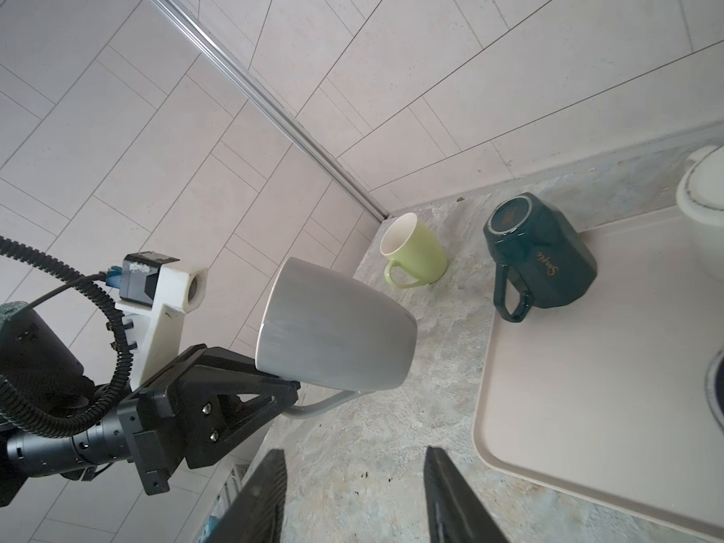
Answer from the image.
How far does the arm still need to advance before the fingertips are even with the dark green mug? Something like 24.1 cm.
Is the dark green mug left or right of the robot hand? My answer: right.
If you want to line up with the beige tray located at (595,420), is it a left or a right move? Right, that's it.
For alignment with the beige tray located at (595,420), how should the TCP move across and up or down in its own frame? It's 22.0 cm right and 14.1 cm down in the gripper's frame.
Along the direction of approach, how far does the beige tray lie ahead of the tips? About 14.0 cm.
